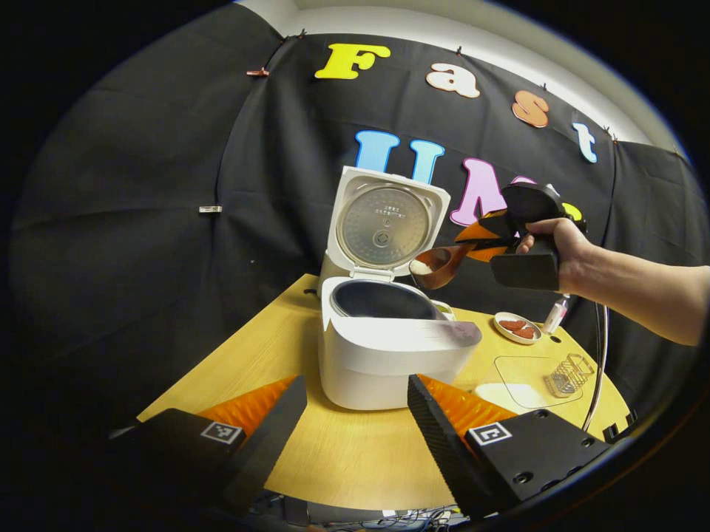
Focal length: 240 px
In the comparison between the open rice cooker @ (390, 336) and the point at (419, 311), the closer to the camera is the open rice cooker @ (390, 336).
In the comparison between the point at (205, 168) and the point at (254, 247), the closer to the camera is the point at (205, 168).
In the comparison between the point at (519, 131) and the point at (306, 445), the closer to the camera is the point at (306, 445).
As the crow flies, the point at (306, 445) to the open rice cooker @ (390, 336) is 0.217 m.
